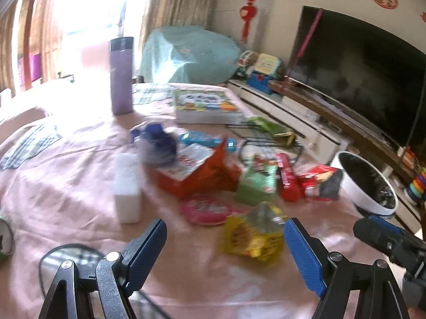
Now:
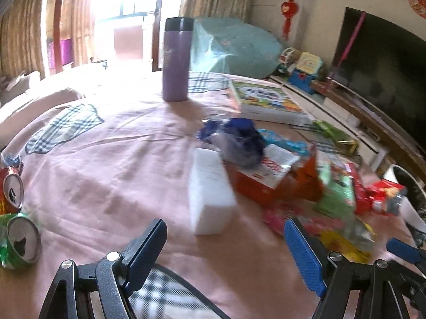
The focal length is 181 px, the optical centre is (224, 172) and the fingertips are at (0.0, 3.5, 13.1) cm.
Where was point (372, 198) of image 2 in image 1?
[305, 184]
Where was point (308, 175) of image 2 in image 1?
[215, 167]
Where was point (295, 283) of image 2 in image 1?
[207, 266]
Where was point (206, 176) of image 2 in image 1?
[120, 174]
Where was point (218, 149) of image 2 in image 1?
[138, 152]
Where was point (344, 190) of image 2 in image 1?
[266, 178]
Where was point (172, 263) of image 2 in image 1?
[103, 247]
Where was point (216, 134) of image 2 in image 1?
[138, 140]
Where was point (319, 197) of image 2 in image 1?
[236, 187]
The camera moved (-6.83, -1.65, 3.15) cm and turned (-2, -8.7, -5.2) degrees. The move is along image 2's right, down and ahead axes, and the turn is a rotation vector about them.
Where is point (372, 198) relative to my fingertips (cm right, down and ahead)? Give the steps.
Match in image 1: (305, 184)
Lens distortion: too large to triangulate
Depth ≈ 20.7 cm
Right of the camera ≈ 23.0 cm
Down from the camera ≈ 4.1 cm
From the fingertips = (right, down, depth) - fingertips = (23.0, 4.1, 20.7) - (0.0, 3.5, 13.1) = (23.0, 0.6, 7.6) cm
Is that point where the fingertips would close? no
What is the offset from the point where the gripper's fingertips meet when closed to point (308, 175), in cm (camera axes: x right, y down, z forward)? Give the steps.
Match in image 1: (215, 167)
Lens distortion: too large to triangulate
Depth ≈ 18.1 cm
Right of the camera ≈ 9.2 cm
Down from the camera ≈ 0.4 cm
From the fingertips = (right, down, depth) - fingertips = (9.2, 0.4, 18.1) - (0.0, 3.5, 13.1) = (9.2, -3.1, 5.0) cm
Is that point where the fingertips would close? no
